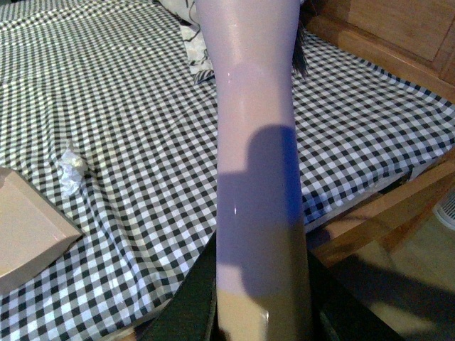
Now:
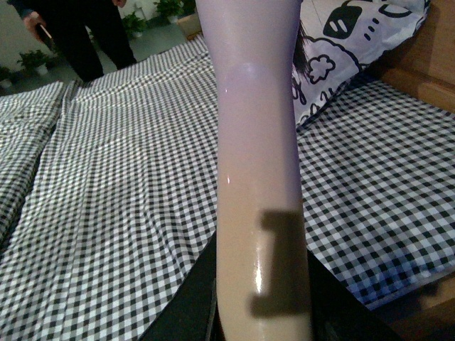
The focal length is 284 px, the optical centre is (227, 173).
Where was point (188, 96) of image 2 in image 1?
[103, 37]
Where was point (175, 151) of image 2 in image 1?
[87, 95]
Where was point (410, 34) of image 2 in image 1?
out of view
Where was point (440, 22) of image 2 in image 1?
out of view
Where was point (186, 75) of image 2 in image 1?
[101, 14]
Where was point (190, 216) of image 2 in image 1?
[105, 163]
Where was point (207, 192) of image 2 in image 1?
[124, 137]
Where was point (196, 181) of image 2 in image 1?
[112, 126]
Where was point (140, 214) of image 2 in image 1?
[44, 164]
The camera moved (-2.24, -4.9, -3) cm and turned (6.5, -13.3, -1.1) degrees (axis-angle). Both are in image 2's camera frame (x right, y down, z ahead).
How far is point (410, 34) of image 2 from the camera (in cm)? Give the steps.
Same point in image 1: out of view, so can't triangulate
Depth ≈ 59.9 cm
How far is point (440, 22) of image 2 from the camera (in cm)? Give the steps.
Same point in image 1: out of view, so can't triangulate
Depth ≈ 55.9 cm
